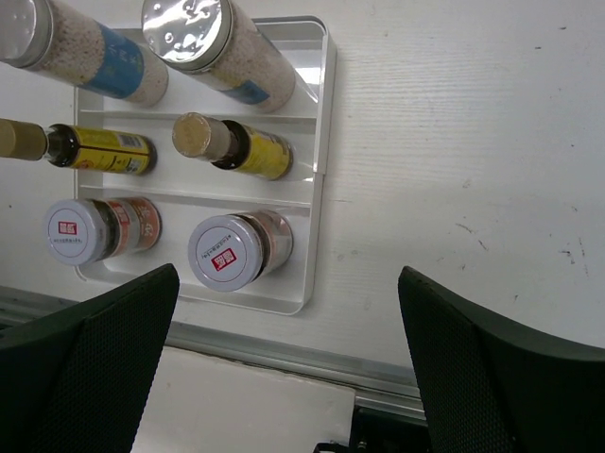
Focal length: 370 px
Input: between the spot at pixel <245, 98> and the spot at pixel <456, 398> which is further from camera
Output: spot at pixel <245, 98>
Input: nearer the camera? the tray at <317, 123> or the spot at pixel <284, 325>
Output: tray at <317, 123>
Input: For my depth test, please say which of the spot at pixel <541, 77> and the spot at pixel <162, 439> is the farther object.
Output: spot at pixel <162, 439>
